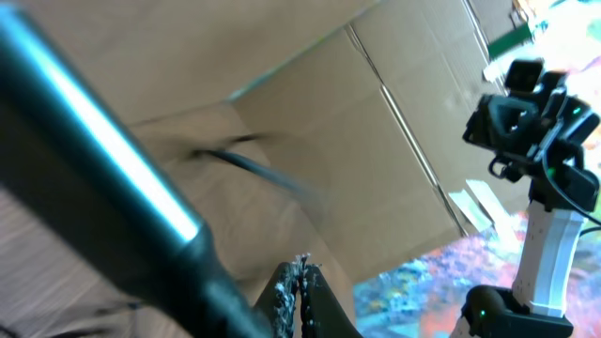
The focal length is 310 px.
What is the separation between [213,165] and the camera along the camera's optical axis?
0.70m

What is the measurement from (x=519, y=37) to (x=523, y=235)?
2.137 ft

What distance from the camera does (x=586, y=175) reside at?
428 mm

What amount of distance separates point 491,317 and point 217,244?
473 mm

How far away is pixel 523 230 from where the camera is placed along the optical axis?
3.424 feet

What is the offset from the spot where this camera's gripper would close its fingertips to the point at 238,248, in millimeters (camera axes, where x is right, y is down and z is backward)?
(-125, 125, -519)

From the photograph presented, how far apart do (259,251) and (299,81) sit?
54.7cm

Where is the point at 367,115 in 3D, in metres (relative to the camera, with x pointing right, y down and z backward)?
(0.211, -0.171, -0.973)

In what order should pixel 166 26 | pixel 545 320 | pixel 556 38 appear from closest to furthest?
pixel 166 26 → pixel 545 320 → pixel 556 38

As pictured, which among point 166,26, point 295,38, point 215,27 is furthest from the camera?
point 295,38

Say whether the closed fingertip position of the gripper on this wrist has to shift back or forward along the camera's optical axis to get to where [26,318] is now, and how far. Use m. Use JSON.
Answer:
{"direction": "forward", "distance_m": 0.174}

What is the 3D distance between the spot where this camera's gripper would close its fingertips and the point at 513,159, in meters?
0.41

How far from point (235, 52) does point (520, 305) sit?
640mm

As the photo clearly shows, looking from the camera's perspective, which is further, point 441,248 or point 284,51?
point 441,248

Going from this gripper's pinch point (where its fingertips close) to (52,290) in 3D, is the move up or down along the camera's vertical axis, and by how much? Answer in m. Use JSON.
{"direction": "down", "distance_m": 0.085}

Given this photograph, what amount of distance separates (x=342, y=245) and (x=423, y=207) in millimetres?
316

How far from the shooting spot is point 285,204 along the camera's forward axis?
968 mm

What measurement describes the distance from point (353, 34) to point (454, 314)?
110.0 cm

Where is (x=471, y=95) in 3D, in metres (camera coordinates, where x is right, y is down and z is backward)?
(0.520, -0.227, -0.926)

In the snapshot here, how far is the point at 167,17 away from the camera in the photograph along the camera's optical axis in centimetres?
28.8

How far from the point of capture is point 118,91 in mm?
368

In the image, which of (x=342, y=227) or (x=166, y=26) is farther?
(x=342, y=227)

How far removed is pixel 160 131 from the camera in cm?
58.2

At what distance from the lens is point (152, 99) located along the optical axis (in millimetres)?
478

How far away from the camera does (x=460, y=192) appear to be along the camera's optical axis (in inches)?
40.17

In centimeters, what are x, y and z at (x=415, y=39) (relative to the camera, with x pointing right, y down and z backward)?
(33.6, -38.2, -89.4)

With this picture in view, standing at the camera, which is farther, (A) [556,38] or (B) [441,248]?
(B) [441,248]
